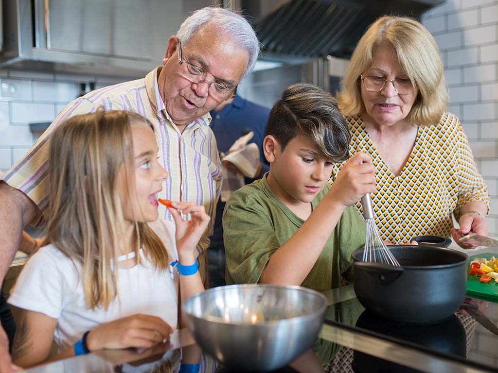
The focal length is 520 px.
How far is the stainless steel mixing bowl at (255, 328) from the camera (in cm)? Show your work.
Edges: (183, 310), (324, 316)
Real size: about 16.4 cm
Size in pixels = sqrt((324 - 183)^2 + (316 - 310)^2) = 141 px
Depth = focal length * real size / size in pixels = 520 * 16.4 / 141 = 60.5 cm
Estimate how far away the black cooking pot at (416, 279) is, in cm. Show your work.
Edges: (353, 283), (466, 283)
Real size: about 17.7 cm
Size in pixels = 466 - 353 = 113 px
Depth = focal length * real size / size in pixels = 520 * 17.7 / 113 = 81.5 cm
